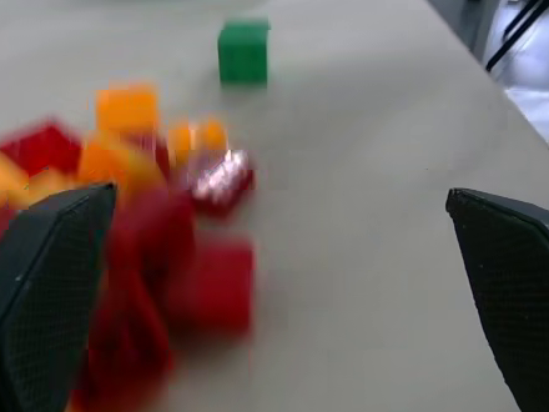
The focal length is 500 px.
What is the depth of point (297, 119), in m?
0.290
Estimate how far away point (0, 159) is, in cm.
21.2
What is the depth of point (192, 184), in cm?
21.6
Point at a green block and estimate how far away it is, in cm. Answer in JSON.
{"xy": [243, 38], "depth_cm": 32.3}
